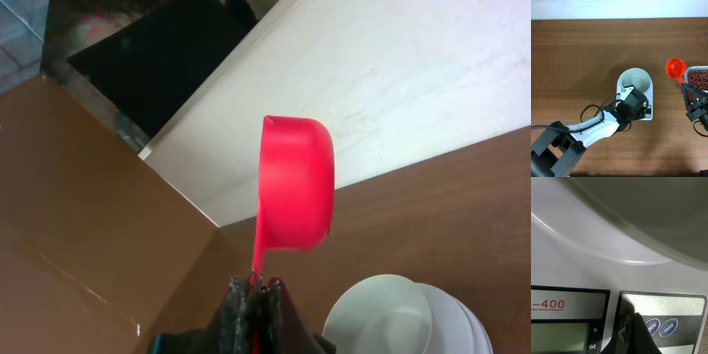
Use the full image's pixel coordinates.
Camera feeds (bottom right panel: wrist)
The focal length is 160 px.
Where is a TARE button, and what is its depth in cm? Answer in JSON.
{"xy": [669, 325], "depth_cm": 11.0}
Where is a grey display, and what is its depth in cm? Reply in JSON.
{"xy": [532, 338], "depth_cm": 8.0}
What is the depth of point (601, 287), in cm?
8.9
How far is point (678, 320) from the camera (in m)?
0.112
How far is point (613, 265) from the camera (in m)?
0.091
